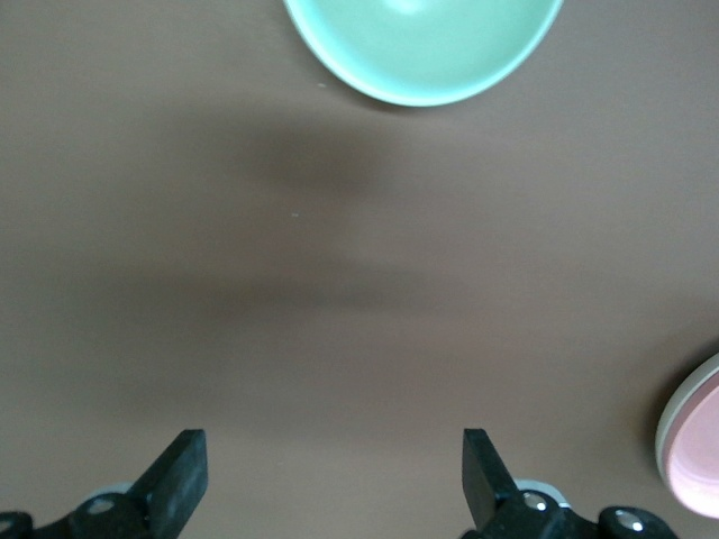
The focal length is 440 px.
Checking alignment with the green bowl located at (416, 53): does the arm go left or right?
Right
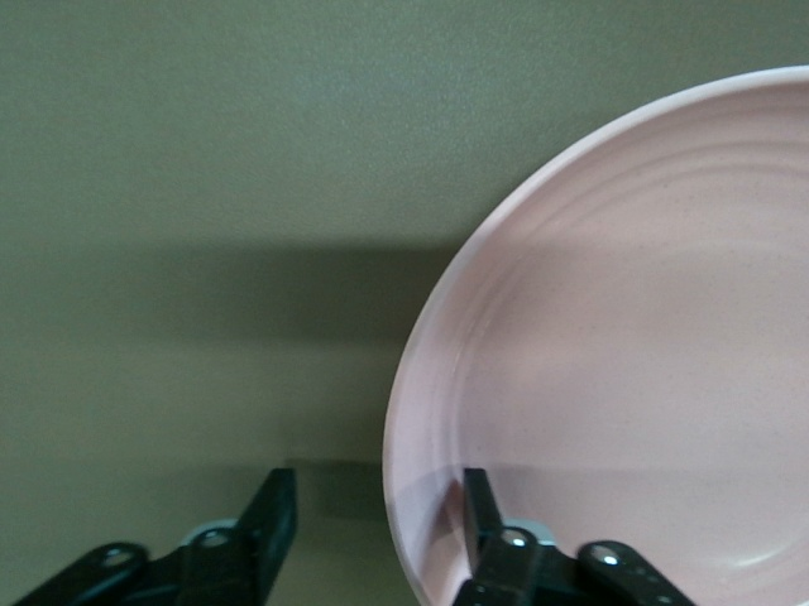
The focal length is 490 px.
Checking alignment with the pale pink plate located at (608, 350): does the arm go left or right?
Right
